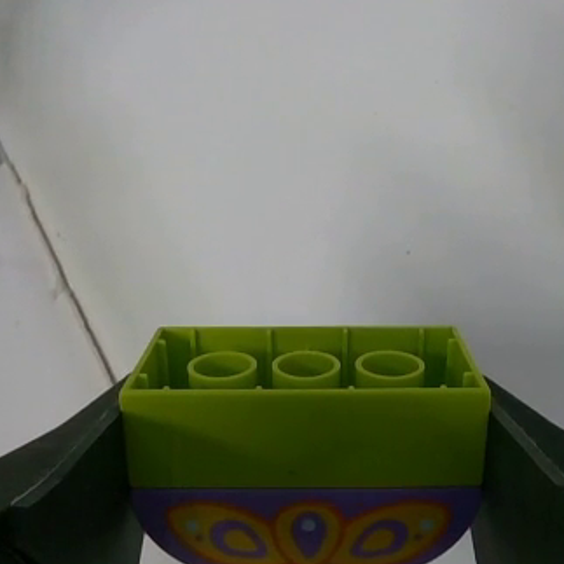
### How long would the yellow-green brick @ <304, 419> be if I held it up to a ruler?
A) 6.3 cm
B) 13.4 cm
A)

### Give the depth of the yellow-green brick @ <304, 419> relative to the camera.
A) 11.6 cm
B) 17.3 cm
A)

